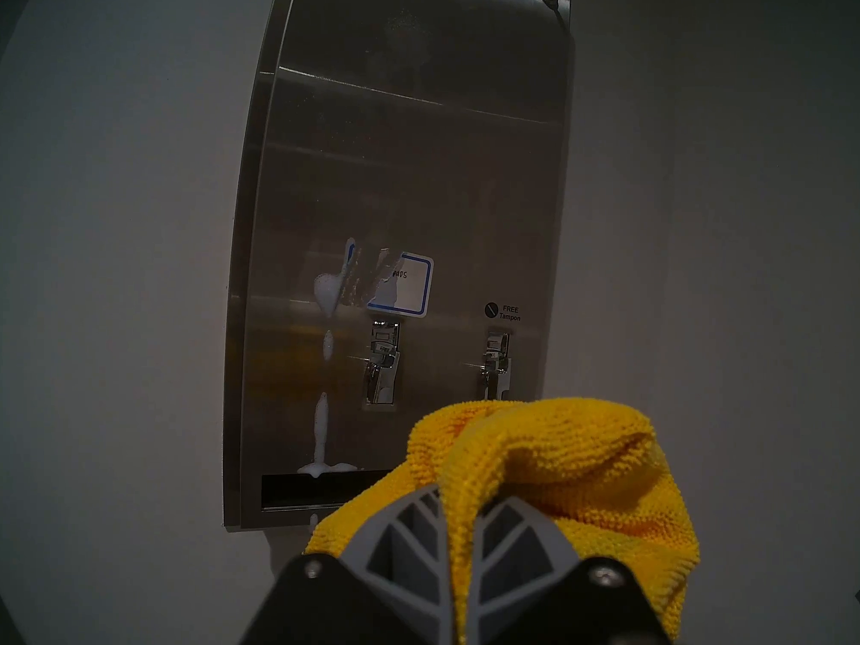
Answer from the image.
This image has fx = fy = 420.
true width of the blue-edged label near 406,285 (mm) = 51
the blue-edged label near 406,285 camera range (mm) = 400
